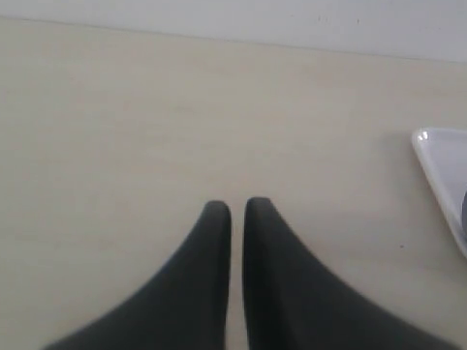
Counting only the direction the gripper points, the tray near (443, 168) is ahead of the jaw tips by 31.3 cm.
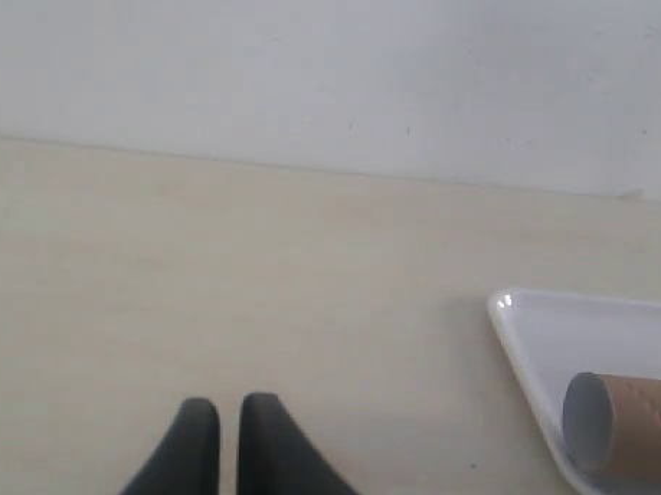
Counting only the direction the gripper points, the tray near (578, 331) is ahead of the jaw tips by 33.7 cm.
